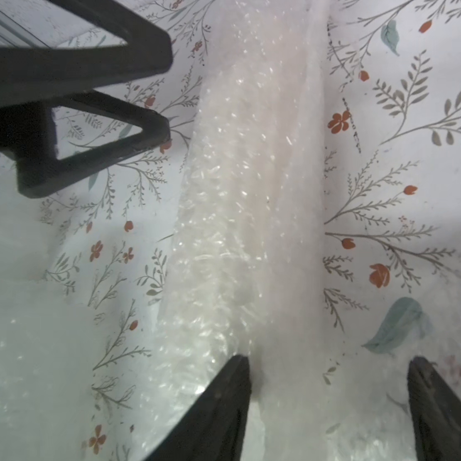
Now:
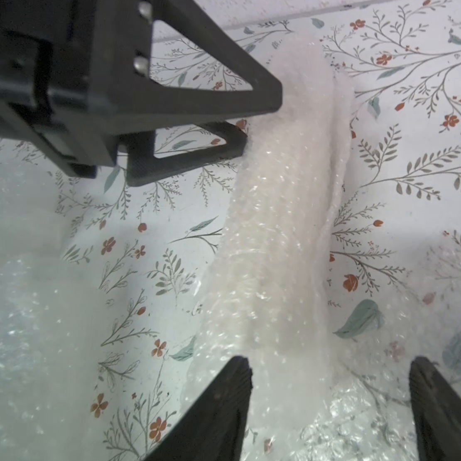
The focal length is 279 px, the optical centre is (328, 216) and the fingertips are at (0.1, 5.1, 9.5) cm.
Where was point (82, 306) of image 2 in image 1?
[54, 332]
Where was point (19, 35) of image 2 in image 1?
out of view
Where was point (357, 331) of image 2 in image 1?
[393, 343]
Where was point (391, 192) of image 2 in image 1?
[425, 145]
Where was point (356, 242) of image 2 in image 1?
[382, 219]
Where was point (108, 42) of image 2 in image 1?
out of view
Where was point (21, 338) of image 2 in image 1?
out of view
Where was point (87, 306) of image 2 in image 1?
[63, 330]
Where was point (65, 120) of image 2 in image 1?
out of view
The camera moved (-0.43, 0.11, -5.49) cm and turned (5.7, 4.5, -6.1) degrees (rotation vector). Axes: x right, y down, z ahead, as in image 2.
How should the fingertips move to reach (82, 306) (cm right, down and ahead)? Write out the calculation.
Match in image 1: (54, 332)
Lens distortion: small
With the camera's turn undone = (54, 332) rotated by (-5.7, -4.5, 6.1) degrees = (-22, 343)
Parallax in x = -22 - 82 = -104 px
Pixels from centre = -22 - 328 = -350 px
Depth = (focal length × move right - pixels from centre × move ahead) / parallax = (279 × (-0.43) - (-350) × (-5.49)) / (-104) = (-119.97 - 1921.5) / (-104) = -2041.47 / (-104) = 19.6 cm
Right of the camera ≈ -17.4 cm
Down from the camera ≈ 6.0 cm
Offset = (right, down, depth) - fingertips = (-17.4, 6.0, 19.6) - (0.1, 5.1, 9.5) = (-17.5, 0.9, 10.1) cm
Would closing now pinch that exact spot? no
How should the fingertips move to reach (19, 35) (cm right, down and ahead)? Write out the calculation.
Match in image 1: out of view, so can't triangulate
Depth by eye ≈ 8.6 cm
Right of the camera ≈ -9.6 cm
Down from the camera ≈ -5.2 cm
Offset = (right, down, depth) - fingertips = (-9.6, -5.2, 8.6) - (0.1, 5.1, 9.5) = (-9.7, -10.3, -0.9) cm
Would closing now pinch that exact spot? no
